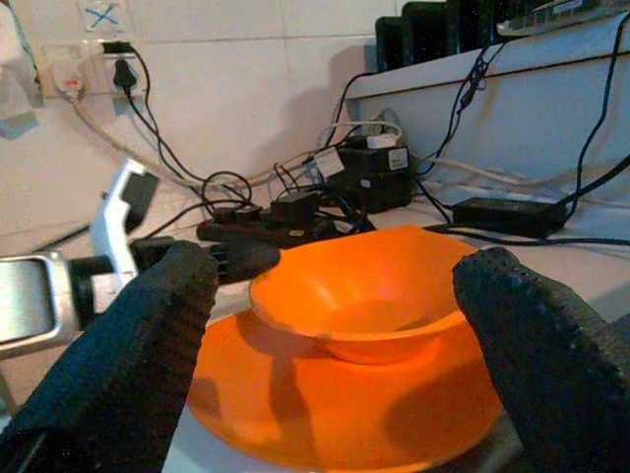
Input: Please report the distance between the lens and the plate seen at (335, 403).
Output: Approximately 252mm.
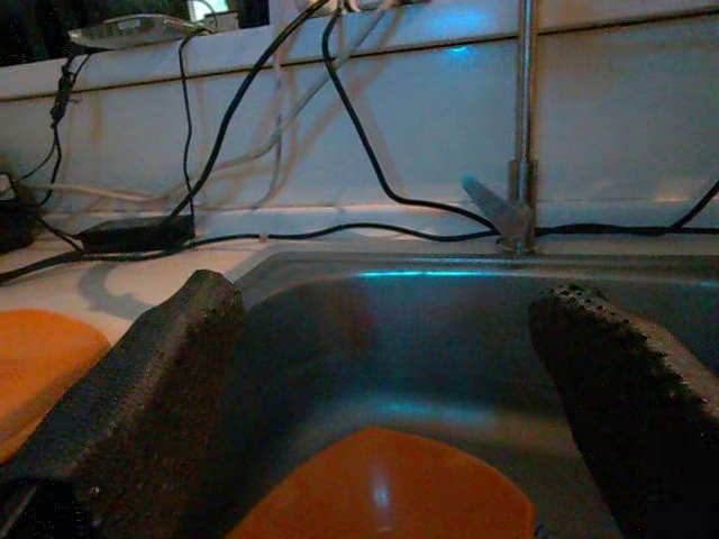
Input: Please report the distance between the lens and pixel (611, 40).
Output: Approximately 396mm.
